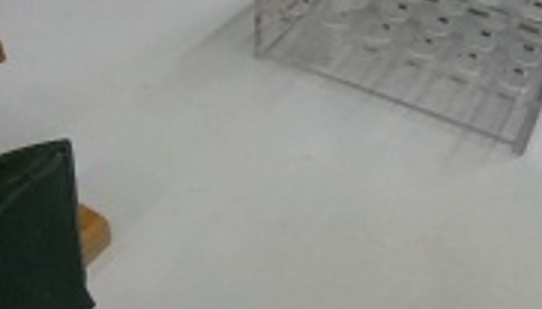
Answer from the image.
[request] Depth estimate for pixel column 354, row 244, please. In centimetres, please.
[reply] It's roughly 27.1 centimetres from the lens.
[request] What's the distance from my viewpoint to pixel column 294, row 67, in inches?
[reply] It's 14.1 inches away.
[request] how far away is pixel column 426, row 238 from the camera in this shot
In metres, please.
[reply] About 0.275 metres.
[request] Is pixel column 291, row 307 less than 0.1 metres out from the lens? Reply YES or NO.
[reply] NO.
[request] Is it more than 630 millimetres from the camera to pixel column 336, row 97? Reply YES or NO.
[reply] NO.
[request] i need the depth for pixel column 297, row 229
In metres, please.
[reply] 0.277 metres from the camera.
